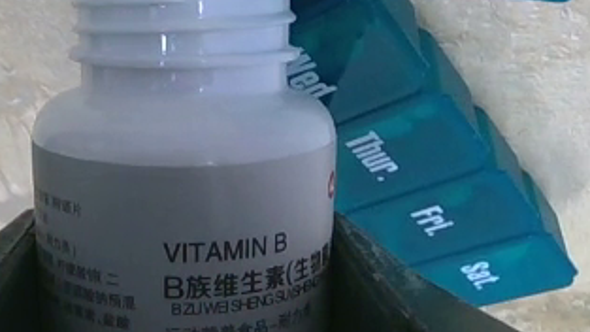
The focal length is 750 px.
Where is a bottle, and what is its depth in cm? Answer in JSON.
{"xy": [185, 168], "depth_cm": 10.2}
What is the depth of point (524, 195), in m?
0.17
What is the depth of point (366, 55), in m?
0.14
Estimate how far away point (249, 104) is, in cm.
10.8
